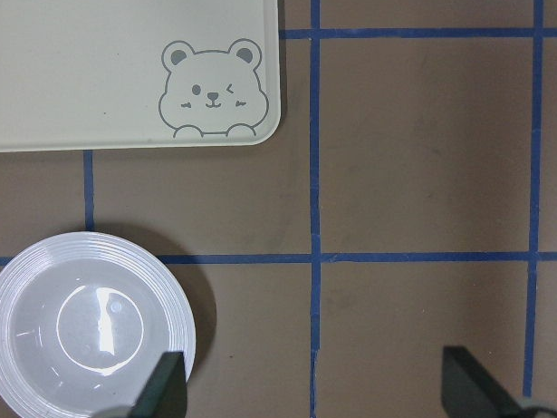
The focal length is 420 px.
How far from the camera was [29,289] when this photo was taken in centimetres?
43.9

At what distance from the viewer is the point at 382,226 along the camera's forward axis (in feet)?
1.492

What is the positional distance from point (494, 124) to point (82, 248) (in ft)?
1.472

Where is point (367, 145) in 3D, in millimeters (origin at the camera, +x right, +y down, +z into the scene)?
(95, -68, 449)

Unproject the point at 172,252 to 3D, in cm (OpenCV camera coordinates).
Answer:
(-11.5, 4.7, 45.9)

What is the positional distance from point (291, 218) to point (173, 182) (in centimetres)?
13.3

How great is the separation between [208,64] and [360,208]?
0.726 feet

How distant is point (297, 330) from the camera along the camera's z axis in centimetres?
46.4

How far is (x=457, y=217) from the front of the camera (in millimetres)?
453

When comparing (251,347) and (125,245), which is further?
(251,347)

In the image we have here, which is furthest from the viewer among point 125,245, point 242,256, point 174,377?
point 242,256

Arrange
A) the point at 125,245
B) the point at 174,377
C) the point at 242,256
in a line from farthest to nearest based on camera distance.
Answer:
the point at 242,256
the point at 125,245
the point at 174,377

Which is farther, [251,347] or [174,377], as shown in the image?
[251,347]

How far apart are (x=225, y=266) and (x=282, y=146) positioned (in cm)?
14.3

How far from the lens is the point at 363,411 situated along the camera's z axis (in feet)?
1.540

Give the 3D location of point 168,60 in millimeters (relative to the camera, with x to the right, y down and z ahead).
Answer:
(-116, -156, 441)

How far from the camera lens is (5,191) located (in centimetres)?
45.7

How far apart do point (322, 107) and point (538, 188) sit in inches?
9.73

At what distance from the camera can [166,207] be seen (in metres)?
0.456

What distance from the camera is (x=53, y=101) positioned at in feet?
1.463

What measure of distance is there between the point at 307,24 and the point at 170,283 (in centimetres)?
30.3

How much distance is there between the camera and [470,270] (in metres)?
0.457

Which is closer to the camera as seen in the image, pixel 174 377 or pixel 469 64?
pixel 174 377
